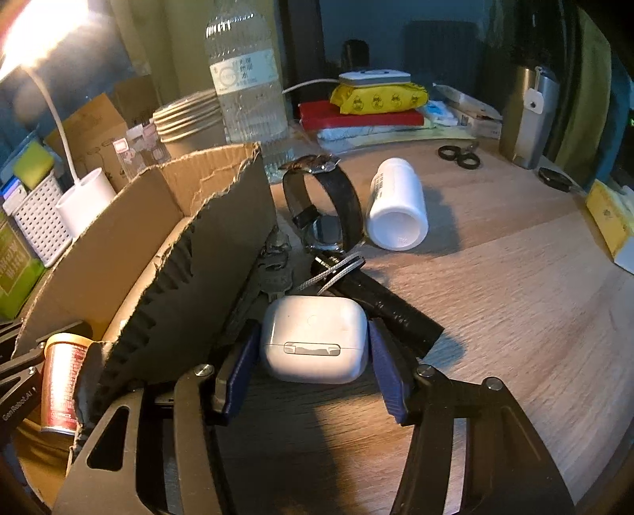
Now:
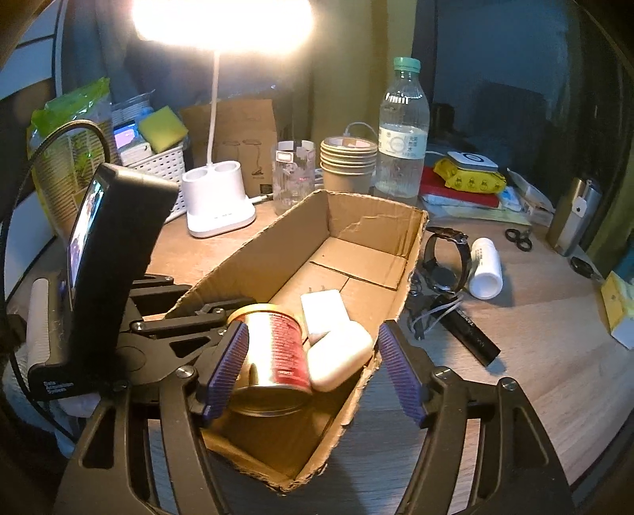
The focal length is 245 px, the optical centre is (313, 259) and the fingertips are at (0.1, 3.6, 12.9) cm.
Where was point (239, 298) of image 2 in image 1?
[70, 324]
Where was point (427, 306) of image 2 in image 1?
[299, 282]
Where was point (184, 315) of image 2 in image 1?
[16, 357]
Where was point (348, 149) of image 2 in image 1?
[173, 108]
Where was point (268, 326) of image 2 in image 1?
[58, 360]
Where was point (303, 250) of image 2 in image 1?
[148, 244]
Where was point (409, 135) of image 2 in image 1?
[237, 59]
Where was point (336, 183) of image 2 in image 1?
[178, 152]
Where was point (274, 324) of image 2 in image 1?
[64, 357]
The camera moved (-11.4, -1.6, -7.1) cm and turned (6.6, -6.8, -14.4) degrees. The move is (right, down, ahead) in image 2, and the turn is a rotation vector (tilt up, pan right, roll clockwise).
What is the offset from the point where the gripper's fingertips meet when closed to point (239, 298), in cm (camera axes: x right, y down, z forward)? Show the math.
Same point in image 1: (70, 324)
Lens distortion: too large to triangulate
Depth ≈ 19.2 cm
Right of the camera ≈ -6.0 cm
Down from the camera ≈ 3.3 cm
From the fingertips = (right, down, depth) - fingertips = (-6.0, 3.3, 19.2) - (0.1, 3.6, 12.9) = (-6.1, -0.3, 6.3) cm
Is that point where the fingertips would close? no
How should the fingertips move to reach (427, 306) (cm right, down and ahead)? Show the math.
Same point in image 1: (299, 282)
Lens distortion: too large to triangulate
Depth ≈ 22.9 cm
Right of the camera ≈ 11.7 cm
Down from the camera ≈ 4.9 cm
From the fingertips = (right, down, depth) - fingertips = (11.7, 4.9, 22.9) - (0.1, 3.6, 12.9) = (11.6, 1.3, 10.0) cm
Is that point where the fingertips would close? no
